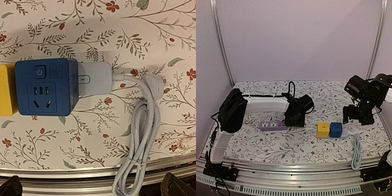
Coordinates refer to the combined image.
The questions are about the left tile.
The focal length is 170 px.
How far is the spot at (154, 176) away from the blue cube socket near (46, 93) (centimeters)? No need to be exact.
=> 25 centimeters
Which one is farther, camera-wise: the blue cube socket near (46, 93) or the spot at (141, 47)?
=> The spot at (141, 47)
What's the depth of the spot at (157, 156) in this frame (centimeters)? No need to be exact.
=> 28 centimeters
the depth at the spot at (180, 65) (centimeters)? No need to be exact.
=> 25 centimeters
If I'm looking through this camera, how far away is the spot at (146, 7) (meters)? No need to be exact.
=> 0.23 meters
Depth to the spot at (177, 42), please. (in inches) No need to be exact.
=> 9 inches
